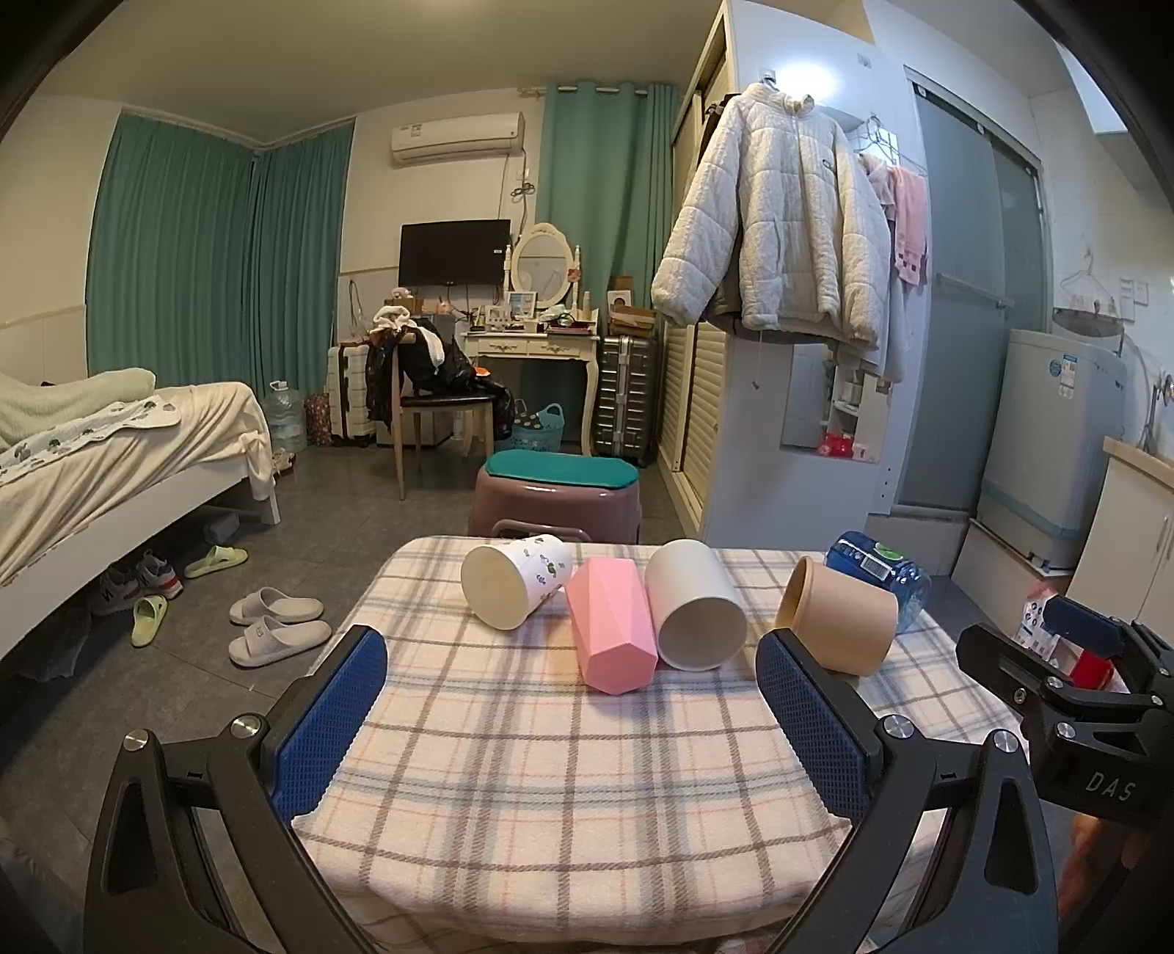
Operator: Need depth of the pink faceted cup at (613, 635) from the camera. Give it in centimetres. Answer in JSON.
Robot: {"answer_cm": 28.8}
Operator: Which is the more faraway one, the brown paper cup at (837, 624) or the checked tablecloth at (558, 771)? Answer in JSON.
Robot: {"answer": "brown paper cup"}
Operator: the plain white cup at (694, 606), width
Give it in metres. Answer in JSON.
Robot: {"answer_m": 0.066}
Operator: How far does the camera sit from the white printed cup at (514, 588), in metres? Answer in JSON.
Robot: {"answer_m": 0.346}
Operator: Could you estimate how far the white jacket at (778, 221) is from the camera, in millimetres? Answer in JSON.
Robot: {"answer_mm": 868}
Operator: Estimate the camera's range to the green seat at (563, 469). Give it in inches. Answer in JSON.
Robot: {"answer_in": 35.8}
